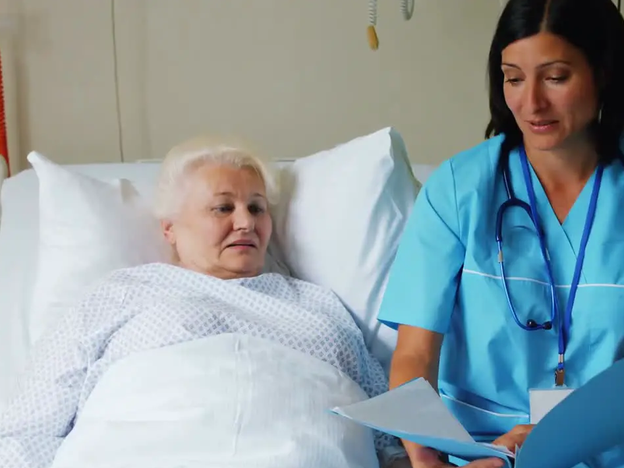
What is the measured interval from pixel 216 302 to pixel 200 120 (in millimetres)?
879

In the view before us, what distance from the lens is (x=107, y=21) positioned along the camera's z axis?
7.27 ft

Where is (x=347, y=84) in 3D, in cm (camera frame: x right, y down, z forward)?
(10, -44, 231)

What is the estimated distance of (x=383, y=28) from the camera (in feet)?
7.47

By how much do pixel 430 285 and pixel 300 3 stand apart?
119 centimetres

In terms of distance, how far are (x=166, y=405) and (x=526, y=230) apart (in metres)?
0.67

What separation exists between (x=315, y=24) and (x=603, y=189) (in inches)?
46.5

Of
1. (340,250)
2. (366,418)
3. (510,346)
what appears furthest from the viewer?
(340,250)

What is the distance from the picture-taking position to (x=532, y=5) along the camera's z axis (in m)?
1.20

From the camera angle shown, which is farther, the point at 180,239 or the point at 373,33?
the point at 373,33

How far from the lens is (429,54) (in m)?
2.31

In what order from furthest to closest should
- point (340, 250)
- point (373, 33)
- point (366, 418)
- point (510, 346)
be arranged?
1. point (373, 33)
2. point (340, 250)
3. point (510, 346)
4. point (366, 418)

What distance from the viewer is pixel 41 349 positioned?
154 cm

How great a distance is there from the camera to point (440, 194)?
1.39m

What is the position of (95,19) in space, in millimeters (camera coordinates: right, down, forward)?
(-601, -597, 2214)

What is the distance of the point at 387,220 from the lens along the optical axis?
1724 mm

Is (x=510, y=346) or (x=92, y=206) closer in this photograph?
(x=510, y=346)

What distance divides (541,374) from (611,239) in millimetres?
255

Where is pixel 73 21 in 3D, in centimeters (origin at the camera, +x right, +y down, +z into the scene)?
(-66, -59, 221)

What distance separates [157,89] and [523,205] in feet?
4.21

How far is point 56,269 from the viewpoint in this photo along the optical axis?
1756 millimetres

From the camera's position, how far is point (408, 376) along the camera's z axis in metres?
1.31

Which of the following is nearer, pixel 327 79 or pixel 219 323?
pixel 219 323
